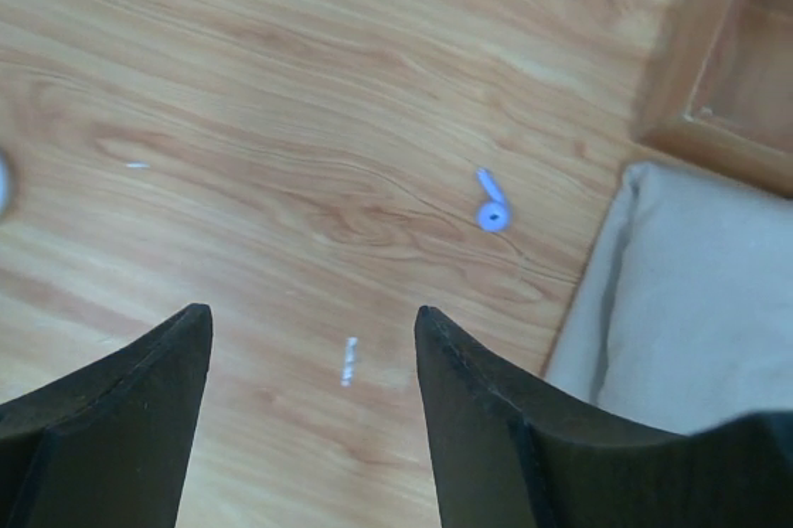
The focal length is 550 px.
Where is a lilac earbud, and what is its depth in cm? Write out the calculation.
Position in the image: (492, 217)
Endpoints: (492, 231), (494, 182)
Apparent span = sqrt((494 - 492)**2 + (231 - 182)**2) = 49 px
True span ~ 2.6 cm
Depth = focal length * true span / apparent span = 550 * 2.6 / 49 = 29.2 cm
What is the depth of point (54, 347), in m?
0.30
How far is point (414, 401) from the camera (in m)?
0.29
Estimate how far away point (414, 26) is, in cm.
29.5
